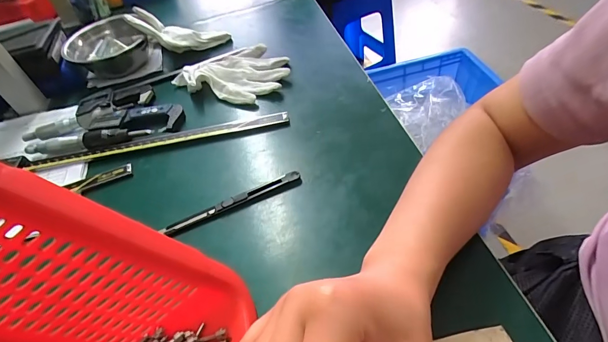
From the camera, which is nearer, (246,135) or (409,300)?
(409,300)

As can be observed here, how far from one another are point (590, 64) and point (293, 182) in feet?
0.787

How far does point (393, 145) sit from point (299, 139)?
0.329 feet

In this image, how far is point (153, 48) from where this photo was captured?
539 mm

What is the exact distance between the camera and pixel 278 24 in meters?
0.561

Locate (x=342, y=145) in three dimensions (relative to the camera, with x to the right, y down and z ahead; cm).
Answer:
(4.1, -2.7, 36.9)

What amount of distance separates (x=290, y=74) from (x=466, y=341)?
1.153 ft

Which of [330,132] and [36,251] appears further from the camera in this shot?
[330,132]

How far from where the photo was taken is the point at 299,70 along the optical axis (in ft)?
1.524

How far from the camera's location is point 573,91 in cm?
22.5

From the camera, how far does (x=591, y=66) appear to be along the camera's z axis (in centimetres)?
21.3

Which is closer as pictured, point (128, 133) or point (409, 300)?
point (409, 300)

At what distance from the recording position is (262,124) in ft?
1.315

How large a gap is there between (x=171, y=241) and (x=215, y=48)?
14.93 inches

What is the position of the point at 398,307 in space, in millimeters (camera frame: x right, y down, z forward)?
(47, 67, 172)

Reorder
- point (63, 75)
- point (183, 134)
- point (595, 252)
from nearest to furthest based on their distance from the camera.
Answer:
point (595, 252)
point (183, 134)
point (63, 75)

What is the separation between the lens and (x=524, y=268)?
394mm

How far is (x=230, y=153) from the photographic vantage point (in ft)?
1.255

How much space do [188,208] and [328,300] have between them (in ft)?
0.734

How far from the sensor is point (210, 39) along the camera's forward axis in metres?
0.517

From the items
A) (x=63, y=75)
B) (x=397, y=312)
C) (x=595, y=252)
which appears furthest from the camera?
(x=63, y=75)

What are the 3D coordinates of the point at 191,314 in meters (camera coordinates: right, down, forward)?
(-0.081, 0.104, 0.250)

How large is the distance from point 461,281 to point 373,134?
0.547 feet
